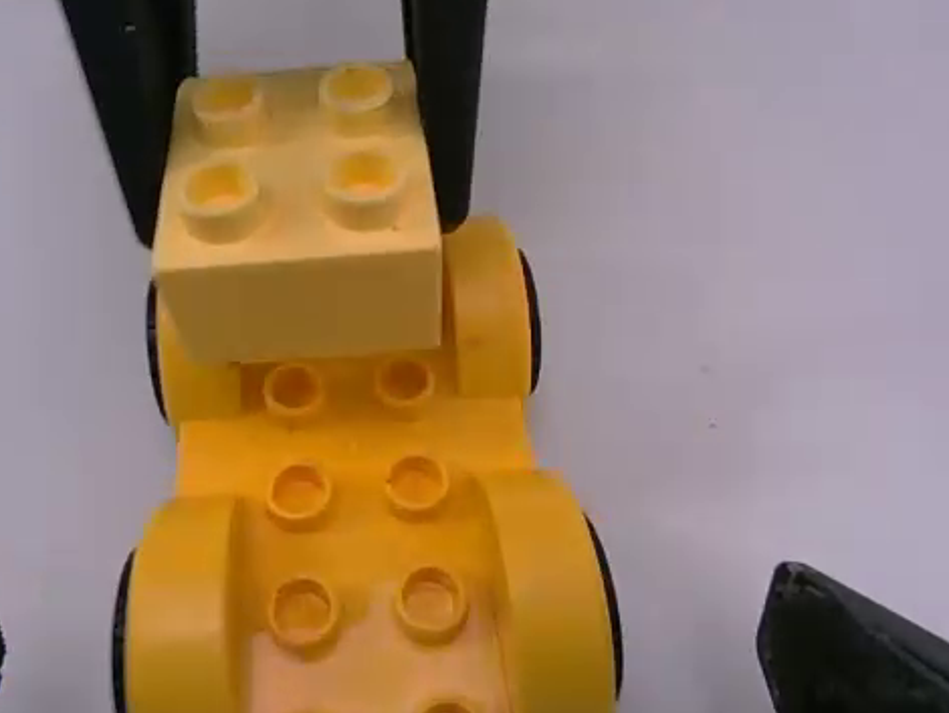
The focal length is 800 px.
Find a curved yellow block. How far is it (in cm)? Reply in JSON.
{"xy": [552, 600], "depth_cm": 8.9}
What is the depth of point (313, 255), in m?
0.089
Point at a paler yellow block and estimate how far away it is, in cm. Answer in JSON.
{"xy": [299, 231], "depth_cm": 9.1}
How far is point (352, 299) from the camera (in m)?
0.094
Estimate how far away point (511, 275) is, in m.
0.118
